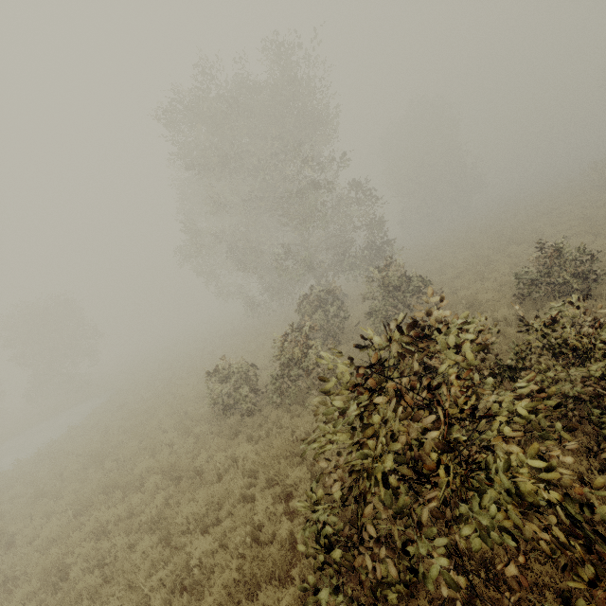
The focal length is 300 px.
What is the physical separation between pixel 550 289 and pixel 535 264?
94 cm

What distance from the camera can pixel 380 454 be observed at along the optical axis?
2.79 metres

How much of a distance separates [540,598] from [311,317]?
11677mm

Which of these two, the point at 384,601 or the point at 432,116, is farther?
the point at 432,116

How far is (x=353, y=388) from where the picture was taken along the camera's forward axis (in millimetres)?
3352

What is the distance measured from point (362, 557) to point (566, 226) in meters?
20.2

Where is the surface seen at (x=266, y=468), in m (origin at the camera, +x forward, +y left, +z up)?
(7.45, 0.90, -4.06)

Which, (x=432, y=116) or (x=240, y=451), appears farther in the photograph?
(x=432, y=116)

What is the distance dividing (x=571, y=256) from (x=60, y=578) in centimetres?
1570

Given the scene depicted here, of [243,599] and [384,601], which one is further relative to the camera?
[243,599]

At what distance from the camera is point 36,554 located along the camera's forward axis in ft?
26.3

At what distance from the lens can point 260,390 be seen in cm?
1228

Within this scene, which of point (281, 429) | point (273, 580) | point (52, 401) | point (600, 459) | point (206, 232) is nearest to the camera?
point (600, 459)

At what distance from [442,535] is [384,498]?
8.51ft

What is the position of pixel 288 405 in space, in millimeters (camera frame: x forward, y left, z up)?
(10430, 505, -3536)

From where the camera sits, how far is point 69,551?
7582 mm

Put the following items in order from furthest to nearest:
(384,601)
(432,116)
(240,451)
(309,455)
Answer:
1. (432,116)
2. (240,451)
3. (309,455)
4. (384,601)

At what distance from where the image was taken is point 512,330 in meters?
8.28

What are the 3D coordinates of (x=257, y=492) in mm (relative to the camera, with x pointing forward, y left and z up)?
(6973, 1057, -4369)

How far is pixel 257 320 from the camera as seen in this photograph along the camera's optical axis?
3172 centimetres

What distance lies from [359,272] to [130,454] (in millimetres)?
15911
